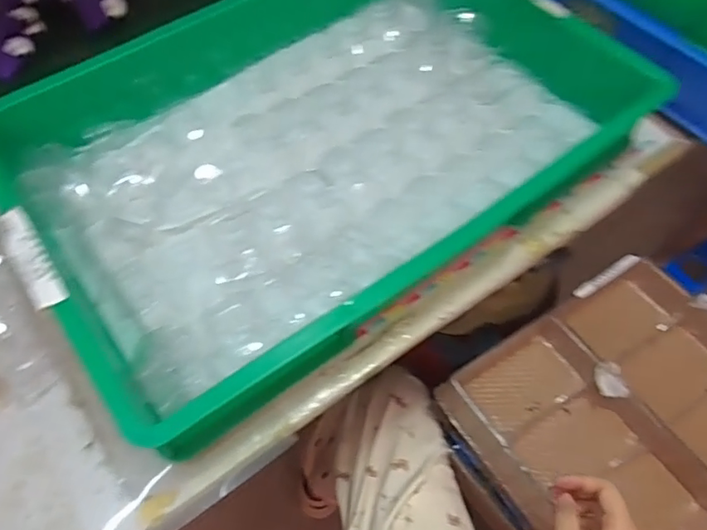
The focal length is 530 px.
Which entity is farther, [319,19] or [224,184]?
[319,19]

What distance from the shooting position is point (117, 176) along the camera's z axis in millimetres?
506

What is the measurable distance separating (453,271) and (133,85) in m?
0.38

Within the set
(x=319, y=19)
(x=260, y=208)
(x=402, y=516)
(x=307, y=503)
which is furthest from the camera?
(x=307, y=503)

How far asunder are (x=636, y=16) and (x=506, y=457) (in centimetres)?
47.3

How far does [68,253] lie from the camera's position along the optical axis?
480 mm

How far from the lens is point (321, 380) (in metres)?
0.44

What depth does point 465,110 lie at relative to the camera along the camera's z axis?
1.891 ft

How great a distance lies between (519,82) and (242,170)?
31.4 centimetres

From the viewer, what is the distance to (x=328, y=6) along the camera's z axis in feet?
2.10

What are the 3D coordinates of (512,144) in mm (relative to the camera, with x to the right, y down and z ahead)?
(155, -118, 552)

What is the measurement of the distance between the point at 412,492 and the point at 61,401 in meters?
0.37

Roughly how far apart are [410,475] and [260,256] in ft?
1.02

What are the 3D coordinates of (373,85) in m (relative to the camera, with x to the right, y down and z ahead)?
(0.018, -0.194, 0.595)

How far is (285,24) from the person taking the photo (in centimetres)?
62.0

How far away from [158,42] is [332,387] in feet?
1.29

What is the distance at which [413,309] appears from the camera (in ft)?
1.57

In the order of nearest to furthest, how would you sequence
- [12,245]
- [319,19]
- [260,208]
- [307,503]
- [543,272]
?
[12,245] < [260,208] < [319,19] < [543,272] < [307,503]

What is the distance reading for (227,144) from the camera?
0.54 m

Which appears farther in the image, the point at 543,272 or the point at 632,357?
the point at 543,272

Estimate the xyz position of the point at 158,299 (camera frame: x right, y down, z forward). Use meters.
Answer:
(-0.169, 0.030, 0.446)

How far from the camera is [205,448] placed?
0.39 metres

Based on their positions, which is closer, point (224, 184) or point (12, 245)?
point (12, 245)
